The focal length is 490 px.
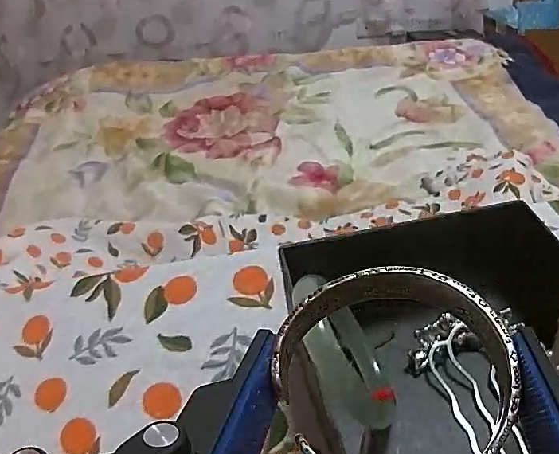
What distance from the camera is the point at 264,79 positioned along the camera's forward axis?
118.5 cm

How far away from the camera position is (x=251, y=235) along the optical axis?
71.3 cm

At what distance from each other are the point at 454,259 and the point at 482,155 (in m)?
0.691

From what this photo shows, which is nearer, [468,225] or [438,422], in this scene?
[438,422]

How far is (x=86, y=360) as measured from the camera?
0.250 metres

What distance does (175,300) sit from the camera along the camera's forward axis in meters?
0.279

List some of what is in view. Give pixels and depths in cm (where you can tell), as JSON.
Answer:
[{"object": "bed", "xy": [279, 128], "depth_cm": 99.9}, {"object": "silver hair fork", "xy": [462, 375], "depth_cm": 21.5}, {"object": "silver bangle", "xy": [310, 311]}, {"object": "open black box", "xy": [462, 232], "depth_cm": 22.8}, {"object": "orange-print cloth", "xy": [80, 351], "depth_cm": 25.5}, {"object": "green jade bangle", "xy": [366, 375]}]

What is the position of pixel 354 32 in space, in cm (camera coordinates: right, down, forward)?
(29.6, -83.5, 196.9)

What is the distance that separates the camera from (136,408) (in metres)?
0.226

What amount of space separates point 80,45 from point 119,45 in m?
0.178

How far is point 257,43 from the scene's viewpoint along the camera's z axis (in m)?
1.956

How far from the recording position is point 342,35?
1.972 metres

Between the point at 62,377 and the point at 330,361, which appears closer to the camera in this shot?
the point at 330,361

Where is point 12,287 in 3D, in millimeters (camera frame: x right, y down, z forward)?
(-187, 41, 301)

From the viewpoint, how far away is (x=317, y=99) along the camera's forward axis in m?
1.087

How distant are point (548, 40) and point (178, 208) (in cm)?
150.0

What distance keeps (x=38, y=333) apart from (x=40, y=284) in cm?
4.1

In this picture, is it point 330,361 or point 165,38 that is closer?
point 330,361
